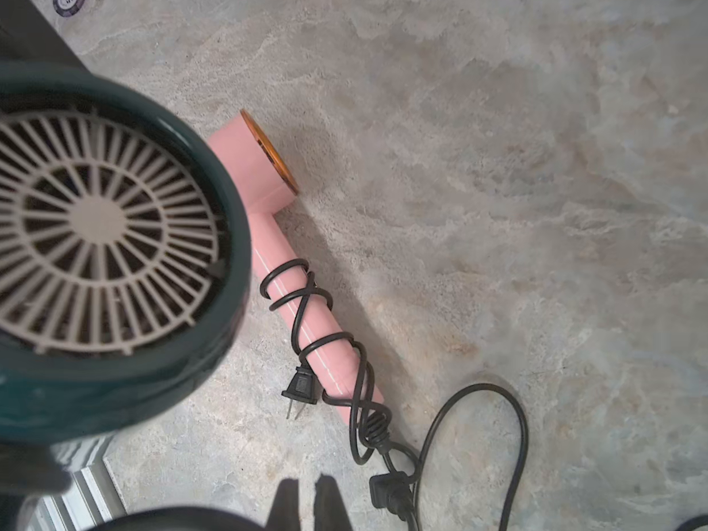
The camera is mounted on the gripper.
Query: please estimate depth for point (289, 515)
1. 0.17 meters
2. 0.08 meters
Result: 2.
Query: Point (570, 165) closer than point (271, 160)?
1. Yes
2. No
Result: 2.
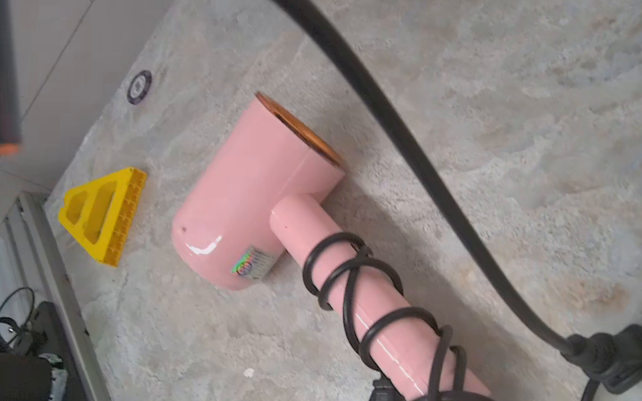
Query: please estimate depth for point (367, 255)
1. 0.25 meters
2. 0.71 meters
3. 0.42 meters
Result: 1.
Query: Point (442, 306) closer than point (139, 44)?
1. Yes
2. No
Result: 1.
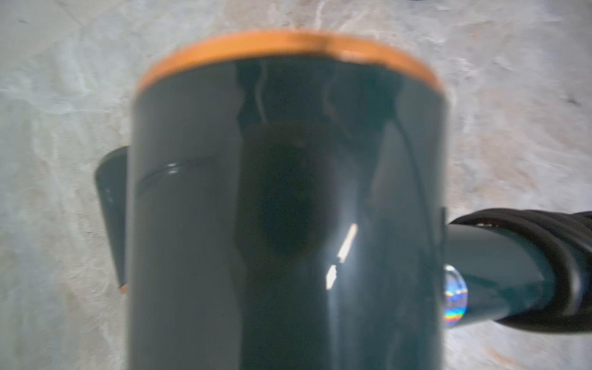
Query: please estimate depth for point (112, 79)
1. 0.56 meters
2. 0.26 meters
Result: 2.
